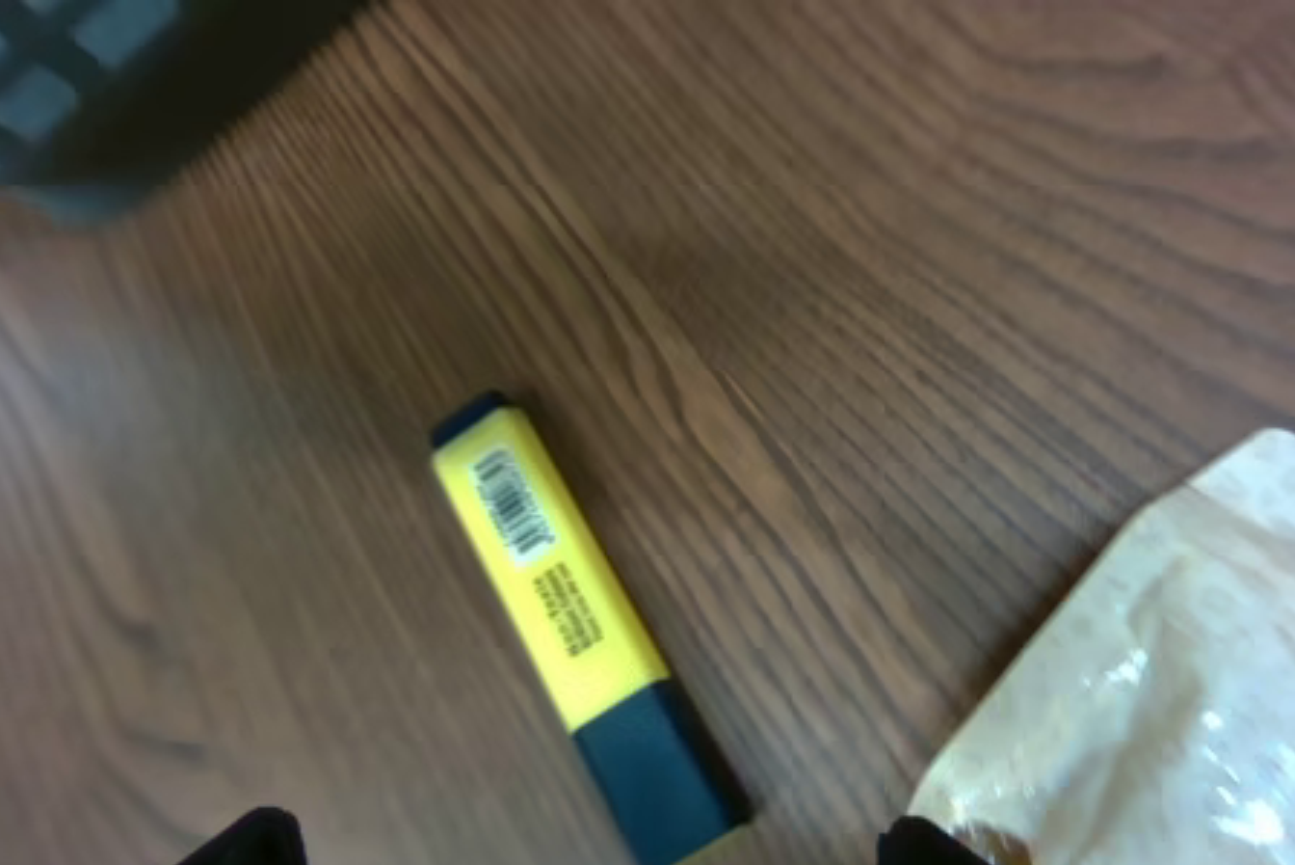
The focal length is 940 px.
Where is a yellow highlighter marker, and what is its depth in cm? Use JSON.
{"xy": [674, 799], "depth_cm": 18.4}
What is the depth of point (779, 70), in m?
0.23
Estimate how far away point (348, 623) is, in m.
0.24
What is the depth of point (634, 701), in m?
0.19
